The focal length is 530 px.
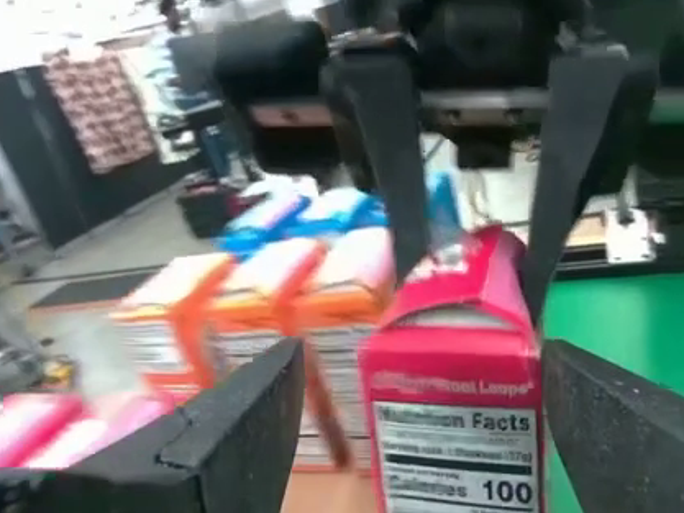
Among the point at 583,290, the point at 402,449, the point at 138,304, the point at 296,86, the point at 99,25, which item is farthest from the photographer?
the point at 99,25

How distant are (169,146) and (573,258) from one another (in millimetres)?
5867

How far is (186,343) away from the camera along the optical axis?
1.000 ft

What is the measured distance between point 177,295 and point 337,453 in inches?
5.00

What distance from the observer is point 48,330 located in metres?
3.591

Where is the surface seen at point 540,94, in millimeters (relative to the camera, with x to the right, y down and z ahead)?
(66, -54, 174)

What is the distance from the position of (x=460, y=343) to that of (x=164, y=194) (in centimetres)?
645.8

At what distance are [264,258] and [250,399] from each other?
240 millimetres

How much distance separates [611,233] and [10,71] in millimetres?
5598

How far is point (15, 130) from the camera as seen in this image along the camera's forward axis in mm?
5003

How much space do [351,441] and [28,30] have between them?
587.3 cm

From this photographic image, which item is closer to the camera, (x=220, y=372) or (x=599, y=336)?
(x=220, y=372)

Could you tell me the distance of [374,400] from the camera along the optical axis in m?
0.116

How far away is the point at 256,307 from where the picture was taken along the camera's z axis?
0.271 metres

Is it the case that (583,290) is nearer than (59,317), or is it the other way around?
(583,290)

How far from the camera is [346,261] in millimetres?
272

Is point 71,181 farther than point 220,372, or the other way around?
point 71,181

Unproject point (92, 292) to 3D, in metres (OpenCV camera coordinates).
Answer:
(-1.842, 0.270, 4.038)

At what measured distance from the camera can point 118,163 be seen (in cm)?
576.7

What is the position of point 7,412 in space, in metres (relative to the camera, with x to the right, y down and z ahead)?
(-0.143, 0.067, 0.233)

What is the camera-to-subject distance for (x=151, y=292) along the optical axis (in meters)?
0.316

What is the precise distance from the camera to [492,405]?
0.107m

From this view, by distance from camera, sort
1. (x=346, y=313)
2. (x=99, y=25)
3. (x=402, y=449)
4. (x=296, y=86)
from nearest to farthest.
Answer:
(x=402, y=449)
(x=296, y=86)
(x=346, y=313)
(x=99, y=25)
